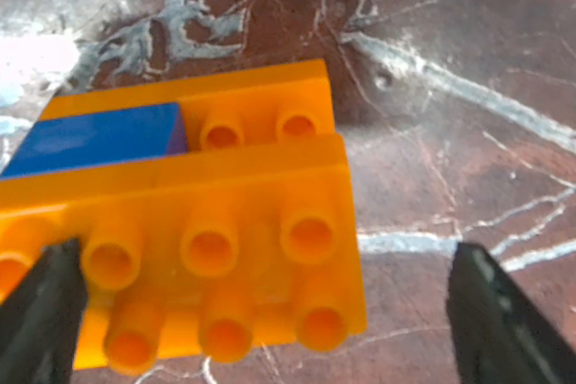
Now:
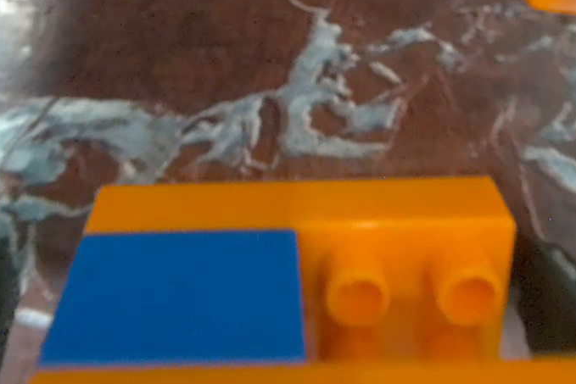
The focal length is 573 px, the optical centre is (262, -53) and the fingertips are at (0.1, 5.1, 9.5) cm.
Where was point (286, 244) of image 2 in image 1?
[170, 110]
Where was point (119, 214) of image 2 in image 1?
[58, 108]
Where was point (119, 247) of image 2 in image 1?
[57, 123]
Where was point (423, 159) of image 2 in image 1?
[270, 52]
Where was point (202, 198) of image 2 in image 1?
[116, 94]
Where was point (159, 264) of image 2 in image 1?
[78, 129]
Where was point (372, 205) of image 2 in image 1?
[231, 82]
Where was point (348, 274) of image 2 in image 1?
[212, 123]
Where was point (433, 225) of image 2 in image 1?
[271, 87]
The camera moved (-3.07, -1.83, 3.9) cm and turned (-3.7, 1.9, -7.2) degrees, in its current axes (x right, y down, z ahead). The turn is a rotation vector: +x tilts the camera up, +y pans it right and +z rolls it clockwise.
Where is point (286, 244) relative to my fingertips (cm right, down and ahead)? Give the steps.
Match in image 1: (170, 110)
Lens distortion: small
Without the rotation = (170, 110) rotated by (3.7, -1.9, 7.2) degrees = (135, 58)
Parallax in y = 58 - 244 = -186 px
Pixels from centre = 58 - (-53) = 111 px
Depth = (focal length * move down - pixels from centre * move ahead) / parallax = (573 * (-1.83) - 111 * 3.9) / (-186) = (-1048.59 - 432.9) / (-186) = -1481.49 / (-186) = 8.0 cm
Right of the camera ≈ 0.3 cm
Down from the camera ≈ 3.9 cm
From the fingertips = (right, down, depth) - fingertips = (0.3, 3.9, 8.0) - (0.1, 5.1, 9.5) = (0.2, -1.2, -1.5) cm
Between the fingers? maybe
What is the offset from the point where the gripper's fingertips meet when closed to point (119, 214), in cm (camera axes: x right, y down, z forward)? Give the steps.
Match in image 1: (58, 108)
Lens distortion: small
Without the rotation = (58, 108) rotated by (3.7, -1.9, 7.2) degrees = (23, 43)
Parallax in y = 43 - 214 = -171 px
Pixels from centre = 43 - (-53) = 96 px
Depth = (focal length * move down - pixels from centre * move ahead) / parallax = (573 * (-1.83) - 96 * 3.9) / (-171) = (-1048.59 - 374.4) / (-171) = -1422.99 / (-171) = 8.3 cm
Right of the camera ≈ -2.1 cm
Down from the camera ≈ 3.6 cm
From the fingertips = (right, down, depth) - fingertips = (-2.1, 3.6, 8.3) - (0.1, 5.1, 9.5) = (-2.2, -1.5, -1.2) cm
Between the fingers? no
